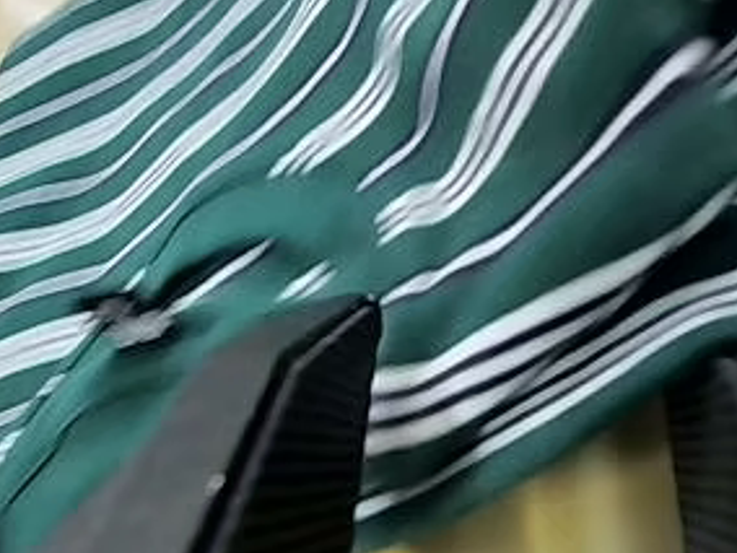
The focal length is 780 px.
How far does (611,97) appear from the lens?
0.10 m

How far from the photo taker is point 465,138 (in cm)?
11.6

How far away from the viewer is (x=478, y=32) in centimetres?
11.7

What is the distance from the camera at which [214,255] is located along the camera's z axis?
0.17m

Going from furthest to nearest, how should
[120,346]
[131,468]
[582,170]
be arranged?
1. [120,346]
2. [582,170]
3. [131,468]

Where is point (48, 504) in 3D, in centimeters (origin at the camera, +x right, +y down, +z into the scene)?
(-6.6, 4.8, 18.5)

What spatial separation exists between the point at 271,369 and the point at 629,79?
0.183ft

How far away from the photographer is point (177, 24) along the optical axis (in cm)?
27.0

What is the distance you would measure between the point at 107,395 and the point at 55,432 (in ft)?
0.06

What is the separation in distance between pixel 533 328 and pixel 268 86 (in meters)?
0.12

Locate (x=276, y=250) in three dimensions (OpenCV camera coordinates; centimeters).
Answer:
(-1.7, -0.5, 15.4)

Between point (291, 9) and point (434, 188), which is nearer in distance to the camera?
point (434, 188)

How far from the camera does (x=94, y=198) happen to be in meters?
0.26

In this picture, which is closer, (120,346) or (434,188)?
(434,188)

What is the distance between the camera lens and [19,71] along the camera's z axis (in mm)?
348

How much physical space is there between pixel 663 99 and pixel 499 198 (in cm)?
2.6

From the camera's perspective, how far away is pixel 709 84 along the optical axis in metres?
0.09

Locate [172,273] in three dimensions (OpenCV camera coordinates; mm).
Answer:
(-41, -1, 178)

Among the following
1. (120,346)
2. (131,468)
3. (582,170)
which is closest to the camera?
(131,468)

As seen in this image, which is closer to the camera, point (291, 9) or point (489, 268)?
point (489, 268)

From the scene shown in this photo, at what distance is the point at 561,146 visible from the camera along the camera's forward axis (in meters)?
0.10

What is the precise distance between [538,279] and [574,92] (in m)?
0.03

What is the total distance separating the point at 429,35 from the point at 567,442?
0.243 ft
